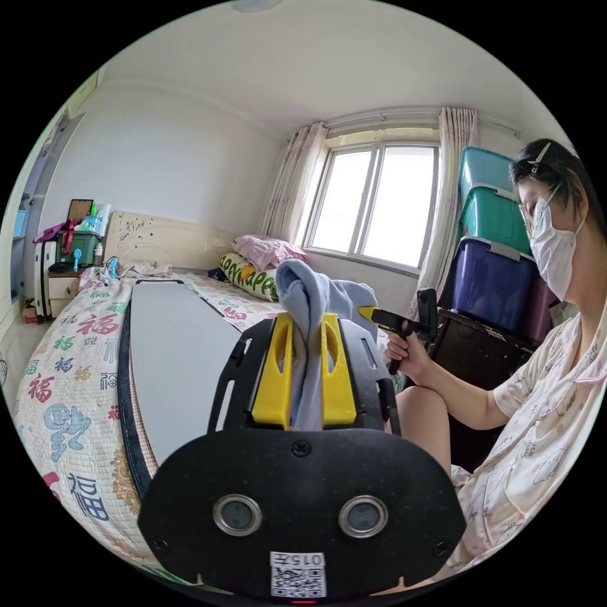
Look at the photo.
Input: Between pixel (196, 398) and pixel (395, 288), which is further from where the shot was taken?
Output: pixel (395, 288)
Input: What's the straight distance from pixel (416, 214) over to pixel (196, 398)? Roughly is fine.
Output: 2.5 m
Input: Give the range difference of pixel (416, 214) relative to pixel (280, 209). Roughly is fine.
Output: -0.9 m
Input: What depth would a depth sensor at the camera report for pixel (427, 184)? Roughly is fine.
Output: 1.5 m
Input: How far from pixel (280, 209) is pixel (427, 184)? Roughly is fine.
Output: 2.1 m
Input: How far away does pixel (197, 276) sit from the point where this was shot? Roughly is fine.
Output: 2.1 m
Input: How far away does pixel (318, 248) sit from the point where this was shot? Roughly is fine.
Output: 2.5 m
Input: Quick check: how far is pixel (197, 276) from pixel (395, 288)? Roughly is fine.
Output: 2.5 m
